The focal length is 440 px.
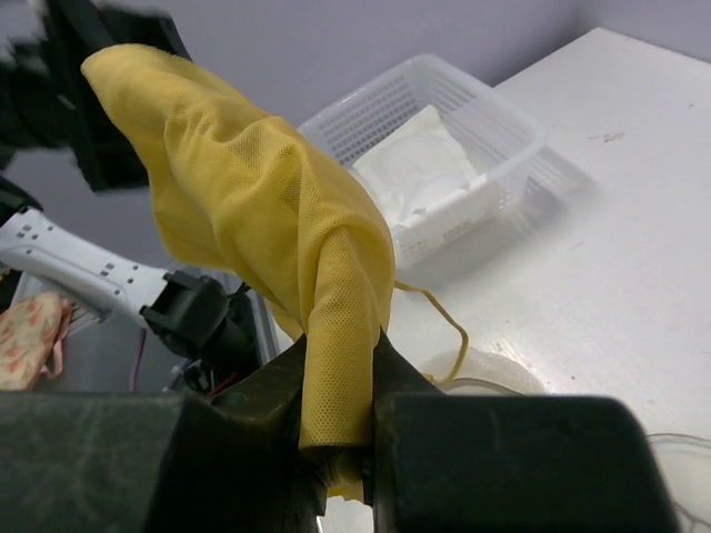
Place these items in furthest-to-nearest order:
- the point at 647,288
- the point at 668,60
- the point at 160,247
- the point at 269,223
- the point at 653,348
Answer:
the point at 160,247, the point at 668,60, the point at 647,288, the point at 653,348, the point at 269,223

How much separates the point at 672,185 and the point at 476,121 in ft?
0.848

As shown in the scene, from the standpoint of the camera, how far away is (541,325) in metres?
0.456

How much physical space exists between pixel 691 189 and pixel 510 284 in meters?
0.227

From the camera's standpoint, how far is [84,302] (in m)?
0.773

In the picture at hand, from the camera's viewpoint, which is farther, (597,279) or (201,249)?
(597,279)

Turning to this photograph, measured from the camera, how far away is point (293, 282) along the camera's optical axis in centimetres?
10.8

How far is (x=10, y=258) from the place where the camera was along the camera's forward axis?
479 mm

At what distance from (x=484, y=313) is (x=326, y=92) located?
455 millimetres

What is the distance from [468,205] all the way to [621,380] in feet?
0.751

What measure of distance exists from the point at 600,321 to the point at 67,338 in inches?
34.76

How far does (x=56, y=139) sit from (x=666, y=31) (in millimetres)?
773

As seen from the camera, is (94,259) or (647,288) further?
(94,259)

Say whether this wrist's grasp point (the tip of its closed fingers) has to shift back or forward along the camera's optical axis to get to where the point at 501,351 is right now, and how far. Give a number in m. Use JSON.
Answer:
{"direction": "forward", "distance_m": 0.308}

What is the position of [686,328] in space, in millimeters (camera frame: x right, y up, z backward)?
(298, -59, -399)

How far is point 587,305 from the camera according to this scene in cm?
45.0

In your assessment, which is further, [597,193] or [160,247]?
[160,247]

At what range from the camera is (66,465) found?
3.1 cm

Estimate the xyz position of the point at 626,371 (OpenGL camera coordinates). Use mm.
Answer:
(240, -99, -397)

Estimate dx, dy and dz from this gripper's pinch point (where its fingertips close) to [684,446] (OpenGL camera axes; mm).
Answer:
(262, -128, -196)

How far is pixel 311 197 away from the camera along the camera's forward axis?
97 millimetres

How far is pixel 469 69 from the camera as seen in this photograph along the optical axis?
77.6 centimetres

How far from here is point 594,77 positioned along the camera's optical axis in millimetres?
667

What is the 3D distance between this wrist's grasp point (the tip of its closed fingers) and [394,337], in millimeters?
379

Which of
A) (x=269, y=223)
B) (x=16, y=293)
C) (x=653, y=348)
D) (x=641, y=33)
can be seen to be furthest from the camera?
(x=16, y=293)

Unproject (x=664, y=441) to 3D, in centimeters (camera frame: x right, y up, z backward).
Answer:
(24.5, -14.5, -35.2)

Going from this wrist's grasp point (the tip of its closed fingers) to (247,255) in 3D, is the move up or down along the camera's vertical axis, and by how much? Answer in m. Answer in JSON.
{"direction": "up", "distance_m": 0.021}
